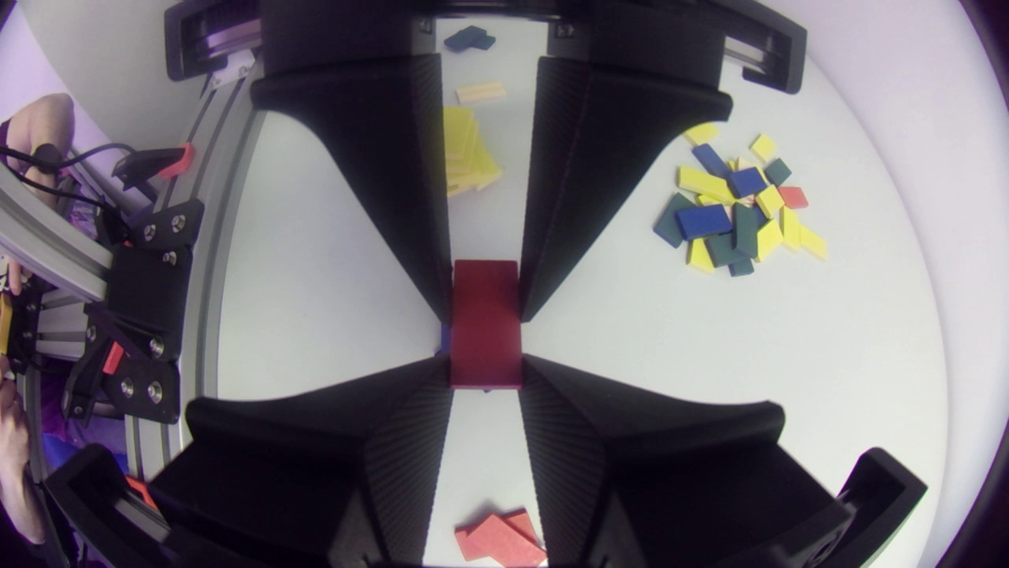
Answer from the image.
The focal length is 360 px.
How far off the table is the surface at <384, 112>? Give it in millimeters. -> ~164 mm
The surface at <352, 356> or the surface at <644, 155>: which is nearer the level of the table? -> the surface at <352, 356>
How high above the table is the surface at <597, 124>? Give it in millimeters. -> ~161 mm
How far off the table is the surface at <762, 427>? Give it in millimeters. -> ~152 mm
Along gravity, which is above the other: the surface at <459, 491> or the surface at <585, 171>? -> the surface at <585, 171>
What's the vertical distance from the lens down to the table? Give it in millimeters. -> ~206 mm
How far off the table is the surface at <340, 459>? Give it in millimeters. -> ~153 mm
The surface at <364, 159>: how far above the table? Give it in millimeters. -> ~155 mm
